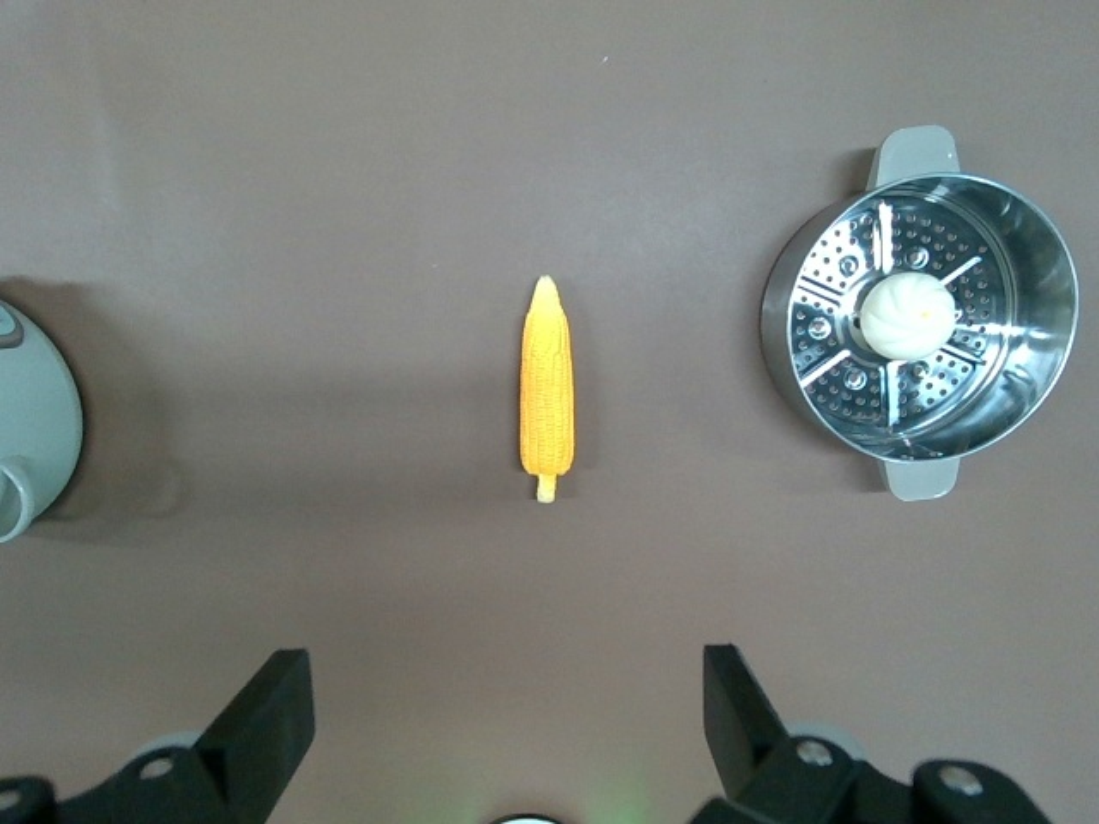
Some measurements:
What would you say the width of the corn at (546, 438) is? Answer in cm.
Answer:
Approximately 5 cm.
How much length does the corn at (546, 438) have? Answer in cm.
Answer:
Approximately 21 cm.
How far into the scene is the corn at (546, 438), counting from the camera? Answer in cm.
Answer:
Approximately 60 cm.
